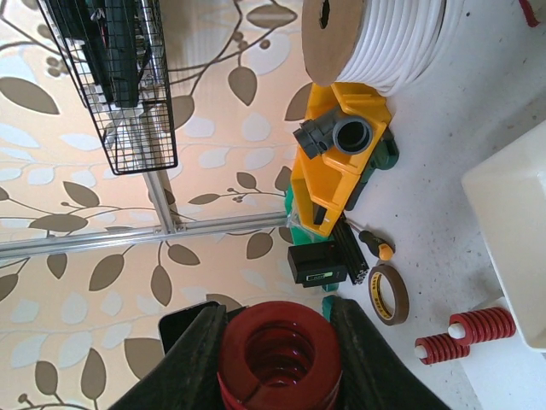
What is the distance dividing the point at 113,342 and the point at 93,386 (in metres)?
0.10

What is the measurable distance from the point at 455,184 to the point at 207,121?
0.45 meters

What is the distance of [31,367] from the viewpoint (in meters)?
0.76

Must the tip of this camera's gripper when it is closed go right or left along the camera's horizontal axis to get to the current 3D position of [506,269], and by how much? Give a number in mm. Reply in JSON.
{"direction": "right", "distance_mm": 189}

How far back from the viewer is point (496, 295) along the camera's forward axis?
0.35 meters

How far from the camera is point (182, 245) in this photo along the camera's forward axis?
3.112ft

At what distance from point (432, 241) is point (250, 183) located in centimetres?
49.4

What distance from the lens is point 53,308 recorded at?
82.7 cm

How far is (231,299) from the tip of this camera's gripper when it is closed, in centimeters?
82.2

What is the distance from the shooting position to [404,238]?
51.1cm

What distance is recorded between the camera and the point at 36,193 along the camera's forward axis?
0.73 meters

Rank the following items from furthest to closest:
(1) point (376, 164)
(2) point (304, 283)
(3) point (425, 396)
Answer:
(2) point (304, 283) > (1) point (376, 164) > (3) point (425, 396)

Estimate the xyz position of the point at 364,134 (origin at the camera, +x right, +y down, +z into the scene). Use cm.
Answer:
(14.3, -10.5, 50.1)

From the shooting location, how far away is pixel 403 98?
1.563 feet

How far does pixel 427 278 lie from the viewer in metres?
0.46

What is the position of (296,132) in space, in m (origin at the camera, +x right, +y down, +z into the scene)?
(0.045, -0.123, 0.574)

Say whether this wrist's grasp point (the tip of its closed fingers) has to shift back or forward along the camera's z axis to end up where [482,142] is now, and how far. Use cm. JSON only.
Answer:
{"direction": "forward", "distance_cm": 25.2}

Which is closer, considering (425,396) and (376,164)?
(425,396)

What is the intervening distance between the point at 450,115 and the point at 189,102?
425 mm

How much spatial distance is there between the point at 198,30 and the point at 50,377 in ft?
2.65

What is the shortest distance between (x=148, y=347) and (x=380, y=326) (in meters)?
0.55

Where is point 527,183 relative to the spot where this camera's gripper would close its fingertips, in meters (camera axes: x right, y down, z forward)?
(0.225, -0.051, 0.193)

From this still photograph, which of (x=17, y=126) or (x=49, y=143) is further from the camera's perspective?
(x=49, y=143)

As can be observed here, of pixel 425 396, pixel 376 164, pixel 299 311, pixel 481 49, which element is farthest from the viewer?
pixel 376 164

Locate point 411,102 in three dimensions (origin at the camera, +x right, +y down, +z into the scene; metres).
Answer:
(0.196, -0.140, 0.458)

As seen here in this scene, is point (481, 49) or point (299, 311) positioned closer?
point (299, 311)

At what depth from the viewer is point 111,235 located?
92.0 cm
